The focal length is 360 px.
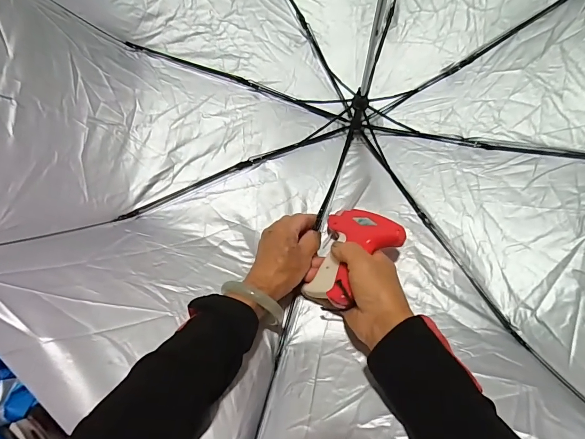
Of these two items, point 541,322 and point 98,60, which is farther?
point 98,60

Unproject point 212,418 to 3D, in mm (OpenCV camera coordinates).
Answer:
(-72, 179, 328)

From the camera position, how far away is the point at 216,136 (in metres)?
0.50

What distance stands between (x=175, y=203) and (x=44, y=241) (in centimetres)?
14.7

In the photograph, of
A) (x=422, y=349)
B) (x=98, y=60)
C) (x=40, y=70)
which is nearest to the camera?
(x=422, y=349)

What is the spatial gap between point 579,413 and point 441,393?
13.6 cm

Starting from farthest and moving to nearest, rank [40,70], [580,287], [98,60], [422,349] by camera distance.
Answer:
[98,60] → [40,70] → [580,287] → [422,349]

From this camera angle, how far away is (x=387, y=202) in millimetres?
480

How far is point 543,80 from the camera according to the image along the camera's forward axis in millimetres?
471

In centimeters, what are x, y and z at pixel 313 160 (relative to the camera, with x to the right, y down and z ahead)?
(2.9, -8.3, 51.2)

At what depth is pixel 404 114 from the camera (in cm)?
51.8

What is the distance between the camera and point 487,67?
19.72 inches

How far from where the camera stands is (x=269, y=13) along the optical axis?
54.2cm

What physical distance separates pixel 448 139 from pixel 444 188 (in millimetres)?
74

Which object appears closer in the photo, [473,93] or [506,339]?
[506,339]

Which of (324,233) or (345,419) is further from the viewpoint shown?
(324,233)

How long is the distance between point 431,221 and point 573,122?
21.7 centimetres

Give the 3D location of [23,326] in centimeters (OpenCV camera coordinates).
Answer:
(-23.9, 9.5, 32.6)

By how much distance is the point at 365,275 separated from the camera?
0.35 metres

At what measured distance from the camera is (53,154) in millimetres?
422

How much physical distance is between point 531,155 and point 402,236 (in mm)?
215

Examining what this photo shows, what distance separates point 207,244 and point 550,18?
54.4 centimetres

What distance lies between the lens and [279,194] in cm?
49.0
